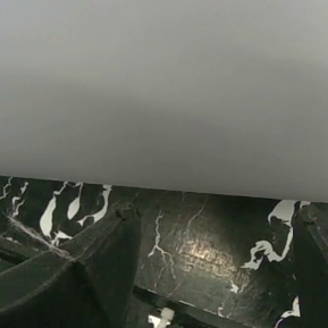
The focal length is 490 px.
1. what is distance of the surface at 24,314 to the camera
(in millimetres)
That's 75 millimetres.
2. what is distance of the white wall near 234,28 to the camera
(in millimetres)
That's 126 millimetres.
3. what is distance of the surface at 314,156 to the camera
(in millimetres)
That's 148 millimetres.
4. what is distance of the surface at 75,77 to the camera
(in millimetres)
That's 141 millimetres.
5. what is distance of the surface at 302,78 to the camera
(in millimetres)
That's 131 millimetres.
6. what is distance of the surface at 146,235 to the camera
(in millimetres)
That's 331 millimetres.
